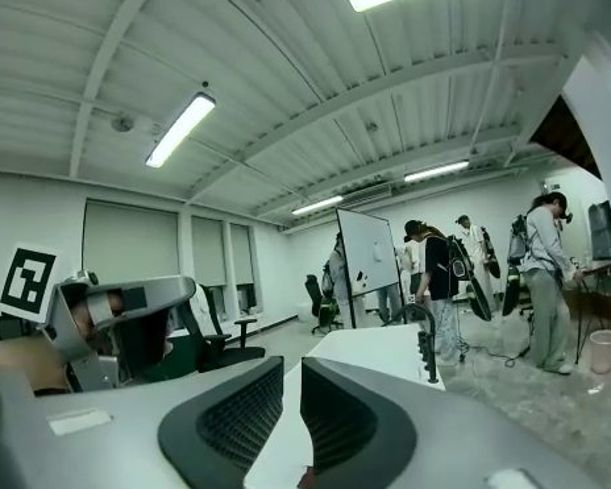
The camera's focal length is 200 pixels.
How far from the camera would you say the spot at pixel [320, 195] is? Report lengths in feet. -> about 14.3 ft
Who's closer to the camera, the spot at pixel [364, 115] or the spot at pixel [427, 149]? -> the spot at pixel [364, 115]
Please verify whether the lens is less than 1 ft from the spot at pixel [300, 430]. Return a boolean. -> false
Can you tell me whether the spot at pixel [399, 203] or the spot at pixel [142, 197] is closer to the camera? -> the spot at pixel [142, 197]
